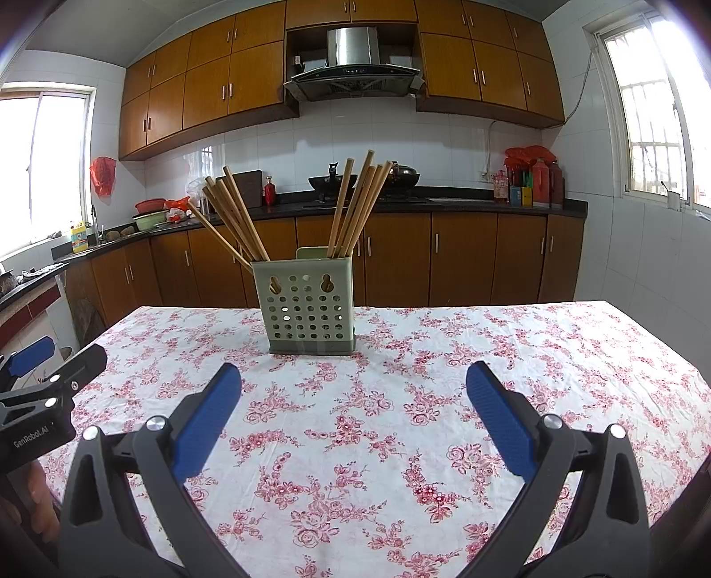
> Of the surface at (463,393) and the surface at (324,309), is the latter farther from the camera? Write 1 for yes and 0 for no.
1
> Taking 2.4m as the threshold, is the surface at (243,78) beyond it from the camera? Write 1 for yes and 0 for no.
0
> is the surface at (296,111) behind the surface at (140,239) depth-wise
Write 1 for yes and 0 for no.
1
